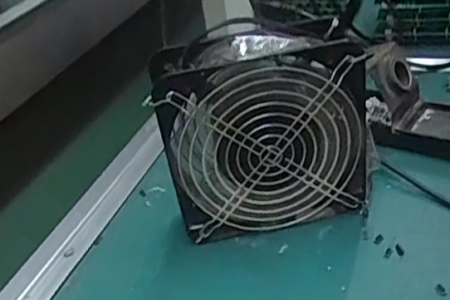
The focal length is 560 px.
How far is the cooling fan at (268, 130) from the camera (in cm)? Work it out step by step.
Edge pixels: (253, 17), (253, 232)
Actual size: about 16.5 cm
Apparent size = 232 - 17 = 215 px
Distance from the camera = focal length * actual size / apparent size = 560 * 16.5 / 215 = 43.0 cm
